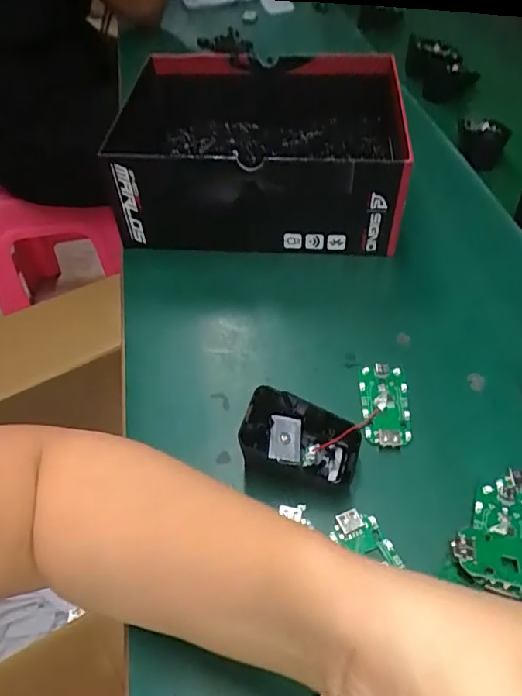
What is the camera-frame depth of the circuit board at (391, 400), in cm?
34.5
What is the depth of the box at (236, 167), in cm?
48.1
